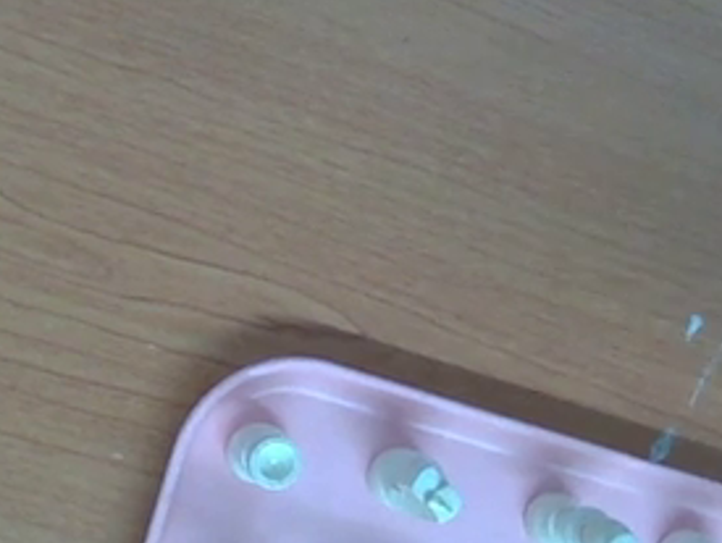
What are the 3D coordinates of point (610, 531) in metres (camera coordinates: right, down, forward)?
(0.062, 0.066, 0.270)

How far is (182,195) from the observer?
28.7 centimetres

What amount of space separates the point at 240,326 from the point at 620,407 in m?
0.12

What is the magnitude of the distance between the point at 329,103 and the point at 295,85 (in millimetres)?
11

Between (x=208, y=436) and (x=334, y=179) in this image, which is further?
(x=334, y=179)

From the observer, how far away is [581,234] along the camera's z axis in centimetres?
31.9

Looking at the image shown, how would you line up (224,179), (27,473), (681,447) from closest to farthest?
(27,473) < (224,179) < (681,447)

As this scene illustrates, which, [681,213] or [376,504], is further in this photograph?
[681,213]

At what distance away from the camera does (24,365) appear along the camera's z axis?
0.889ft

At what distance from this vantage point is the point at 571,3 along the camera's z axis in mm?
324

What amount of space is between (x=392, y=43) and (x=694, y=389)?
5.49 inches

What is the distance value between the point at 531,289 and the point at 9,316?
0.15 metres

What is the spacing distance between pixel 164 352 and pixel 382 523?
7.8 cm

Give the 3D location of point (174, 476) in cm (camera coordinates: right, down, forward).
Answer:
(-4.9, 5.3, 26.6)

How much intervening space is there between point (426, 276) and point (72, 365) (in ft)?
0.34

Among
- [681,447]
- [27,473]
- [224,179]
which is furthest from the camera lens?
[681,447]

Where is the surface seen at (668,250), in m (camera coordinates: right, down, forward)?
(0.093, -0.007, 0.327)

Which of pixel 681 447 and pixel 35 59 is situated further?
pixel 681 447

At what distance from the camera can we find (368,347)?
0.979 feet

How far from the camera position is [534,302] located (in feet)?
1.03

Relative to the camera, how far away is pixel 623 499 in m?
0.31

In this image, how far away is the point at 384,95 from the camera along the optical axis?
1.002ft

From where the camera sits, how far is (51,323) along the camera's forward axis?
274mm
